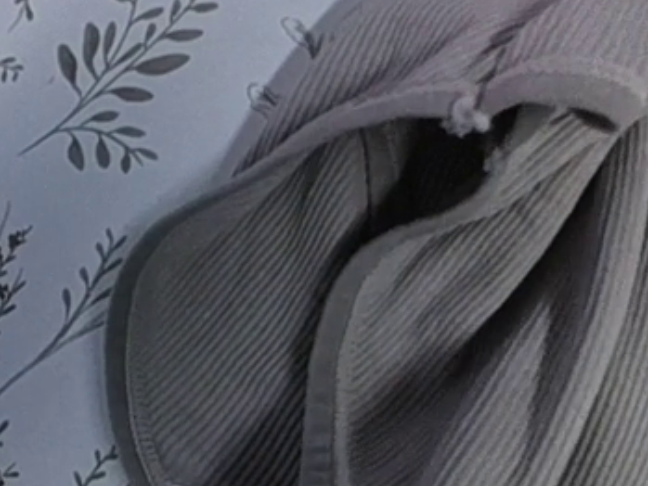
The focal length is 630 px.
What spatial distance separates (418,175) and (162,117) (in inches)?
2.52

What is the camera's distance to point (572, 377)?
9.5cm

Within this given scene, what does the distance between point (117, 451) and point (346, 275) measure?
6.3 cm

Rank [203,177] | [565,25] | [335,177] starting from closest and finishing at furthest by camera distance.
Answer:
[565,25] → [335,177] → [203,177]

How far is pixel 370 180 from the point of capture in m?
0.121

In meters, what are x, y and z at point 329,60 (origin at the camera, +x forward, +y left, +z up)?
(0.119, -0.002, 0.035)

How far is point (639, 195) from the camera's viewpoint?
10.7 centimetres

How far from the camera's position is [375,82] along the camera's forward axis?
10.9 cm

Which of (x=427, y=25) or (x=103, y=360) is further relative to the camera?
(x=103, y=360)

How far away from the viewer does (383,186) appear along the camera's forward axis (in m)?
0.121

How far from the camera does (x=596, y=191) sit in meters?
0.108

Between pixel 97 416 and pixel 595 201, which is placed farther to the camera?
pixel 97 416

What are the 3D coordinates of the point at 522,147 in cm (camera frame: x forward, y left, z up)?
(9.4, -3.1, 1.5)

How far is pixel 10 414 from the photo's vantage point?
0.135 metres

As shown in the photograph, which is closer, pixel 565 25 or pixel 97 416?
pixel 565 25

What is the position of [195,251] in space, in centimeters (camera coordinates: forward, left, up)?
(12.5, 2.6, -0.2)

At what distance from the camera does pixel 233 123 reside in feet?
0.469

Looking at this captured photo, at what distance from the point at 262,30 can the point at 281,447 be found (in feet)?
0.315

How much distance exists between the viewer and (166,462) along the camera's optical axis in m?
0.124

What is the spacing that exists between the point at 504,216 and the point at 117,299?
7.9 cm

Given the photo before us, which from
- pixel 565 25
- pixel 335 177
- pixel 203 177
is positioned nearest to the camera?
pixel 565 25

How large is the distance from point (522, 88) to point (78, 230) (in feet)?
0.346

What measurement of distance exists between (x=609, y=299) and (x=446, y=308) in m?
0.029
